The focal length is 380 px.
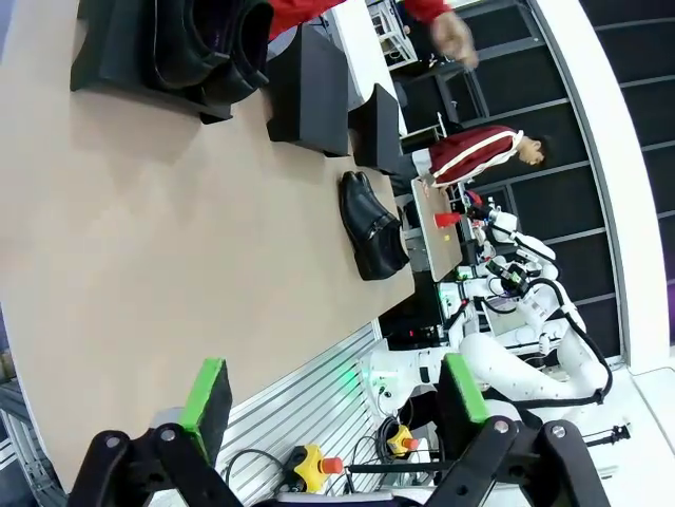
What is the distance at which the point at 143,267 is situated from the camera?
39.4cm

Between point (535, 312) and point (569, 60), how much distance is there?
12.406 feet

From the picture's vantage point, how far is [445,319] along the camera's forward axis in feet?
6.958

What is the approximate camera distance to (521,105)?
12.749 feet

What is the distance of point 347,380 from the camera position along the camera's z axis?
101.5 cm

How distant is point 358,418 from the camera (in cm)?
102.0

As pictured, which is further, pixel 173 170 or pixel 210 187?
pixel 210 187

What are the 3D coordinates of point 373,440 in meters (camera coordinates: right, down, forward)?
(0.113, 0.552, 1.074)

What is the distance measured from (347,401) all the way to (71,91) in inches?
36.90

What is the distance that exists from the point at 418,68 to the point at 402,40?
102.2 centimetres

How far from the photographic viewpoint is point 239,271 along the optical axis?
21.31 inches

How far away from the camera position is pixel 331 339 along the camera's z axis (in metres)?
0.730

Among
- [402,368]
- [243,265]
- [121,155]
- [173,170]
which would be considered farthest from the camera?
[402,368]

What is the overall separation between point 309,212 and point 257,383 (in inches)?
14.44

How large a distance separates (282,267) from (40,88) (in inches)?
18.02

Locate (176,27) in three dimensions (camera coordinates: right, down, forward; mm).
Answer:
(-161, -233, 313)

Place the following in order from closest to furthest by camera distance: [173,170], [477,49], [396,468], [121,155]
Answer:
[121,155], [173,170], [396,468], [477,49]

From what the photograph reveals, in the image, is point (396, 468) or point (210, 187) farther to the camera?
point (396, 468)

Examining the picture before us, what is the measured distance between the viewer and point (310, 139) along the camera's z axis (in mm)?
690

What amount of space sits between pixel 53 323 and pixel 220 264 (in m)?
0.254

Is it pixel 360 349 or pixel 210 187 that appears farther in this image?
pixel 360 349

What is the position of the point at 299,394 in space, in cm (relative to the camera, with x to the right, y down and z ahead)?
(-8.4, 30.2, 81.9)

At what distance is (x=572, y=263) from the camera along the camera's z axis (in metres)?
3.745
